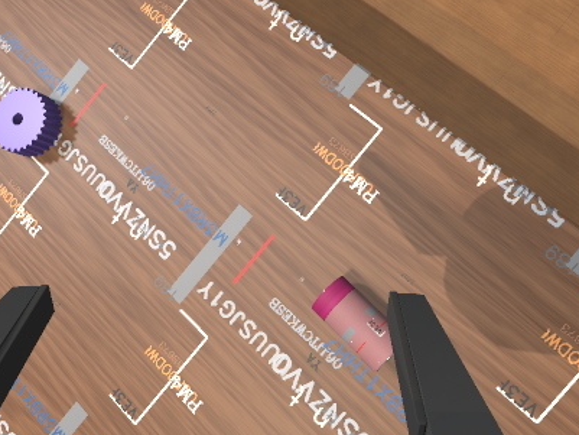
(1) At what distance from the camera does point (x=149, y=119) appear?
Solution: 40.3 centimeters
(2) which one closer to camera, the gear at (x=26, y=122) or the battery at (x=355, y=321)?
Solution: the battery
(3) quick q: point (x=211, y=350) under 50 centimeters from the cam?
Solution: yes
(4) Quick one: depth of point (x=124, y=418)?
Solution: 38.1 centimeters
